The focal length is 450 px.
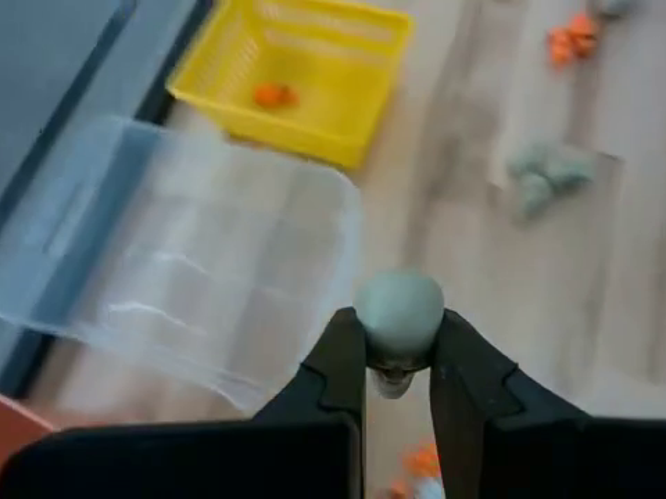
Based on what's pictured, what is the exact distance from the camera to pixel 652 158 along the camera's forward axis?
311 millimetres

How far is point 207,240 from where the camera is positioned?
1.141 feet

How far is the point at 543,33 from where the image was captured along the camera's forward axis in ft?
1.188

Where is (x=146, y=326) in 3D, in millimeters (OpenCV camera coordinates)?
(-135, 56, 332)

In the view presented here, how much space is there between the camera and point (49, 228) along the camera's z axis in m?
0.298

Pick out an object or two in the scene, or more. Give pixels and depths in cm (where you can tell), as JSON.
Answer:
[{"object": "small grey-tan skull", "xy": [398, 311], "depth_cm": 9.8}, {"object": "clear bin", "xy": [172, 264]}]

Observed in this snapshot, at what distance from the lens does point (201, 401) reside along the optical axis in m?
0.308

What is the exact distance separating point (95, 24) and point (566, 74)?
1.725 meters

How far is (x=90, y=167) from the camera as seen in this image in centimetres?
31.5

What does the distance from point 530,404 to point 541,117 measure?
330mm

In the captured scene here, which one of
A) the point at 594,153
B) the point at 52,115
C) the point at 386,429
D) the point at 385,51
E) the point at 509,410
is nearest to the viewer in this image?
the point at 509,410

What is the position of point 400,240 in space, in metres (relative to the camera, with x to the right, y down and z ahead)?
(0.049, -0.006, 0.323)

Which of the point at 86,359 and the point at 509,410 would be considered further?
the point at 86,359

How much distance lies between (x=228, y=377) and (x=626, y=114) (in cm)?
34.9

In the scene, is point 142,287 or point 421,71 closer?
point 142,287

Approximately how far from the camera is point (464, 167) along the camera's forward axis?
0.334m

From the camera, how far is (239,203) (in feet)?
1.163

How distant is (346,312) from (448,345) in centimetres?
3.1
